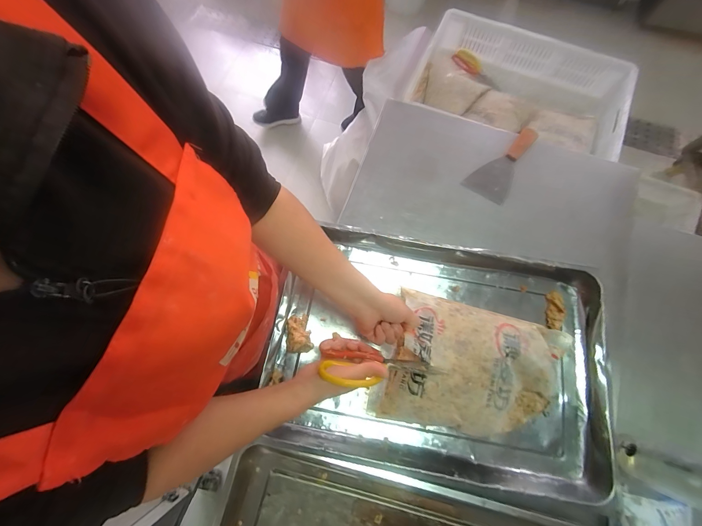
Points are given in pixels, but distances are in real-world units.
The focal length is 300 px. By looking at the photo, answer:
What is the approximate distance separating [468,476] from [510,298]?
31.5 cm

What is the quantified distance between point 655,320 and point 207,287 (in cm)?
87.2

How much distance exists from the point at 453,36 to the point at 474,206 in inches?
29.15

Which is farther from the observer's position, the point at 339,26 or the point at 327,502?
the point at 339,26

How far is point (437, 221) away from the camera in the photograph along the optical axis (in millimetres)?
646

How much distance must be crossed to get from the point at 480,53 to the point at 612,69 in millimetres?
376

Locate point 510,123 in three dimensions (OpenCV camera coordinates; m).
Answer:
(0.458, -0.400, 0.874)

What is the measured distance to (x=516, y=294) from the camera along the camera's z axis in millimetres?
594

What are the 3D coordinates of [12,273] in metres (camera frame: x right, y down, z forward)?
(-0.167, 0.005, 0.150)

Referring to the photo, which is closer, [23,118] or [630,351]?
[23,118]

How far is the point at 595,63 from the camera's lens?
33.41 inches

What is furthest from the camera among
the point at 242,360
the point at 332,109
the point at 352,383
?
the point at 332,109

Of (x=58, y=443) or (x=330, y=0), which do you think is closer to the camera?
(x=58, y=443)

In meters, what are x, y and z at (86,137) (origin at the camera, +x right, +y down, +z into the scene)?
(-0.143, -0.067, 0.164)

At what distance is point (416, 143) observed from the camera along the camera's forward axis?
69.4cm

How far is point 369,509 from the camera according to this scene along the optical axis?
0.496m

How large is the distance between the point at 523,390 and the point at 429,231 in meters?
0.331

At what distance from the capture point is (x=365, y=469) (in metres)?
0.471

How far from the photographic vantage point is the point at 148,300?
192mm

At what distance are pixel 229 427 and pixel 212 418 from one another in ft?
0.075

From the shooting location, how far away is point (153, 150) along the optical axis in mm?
195

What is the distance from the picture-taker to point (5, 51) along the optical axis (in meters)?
0.122

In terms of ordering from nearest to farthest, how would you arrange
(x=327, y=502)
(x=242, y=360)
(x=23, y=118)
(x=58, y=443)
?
(x=23, y=118), (x=58, y=443), (x=242, y=360), (x=327, y=502)
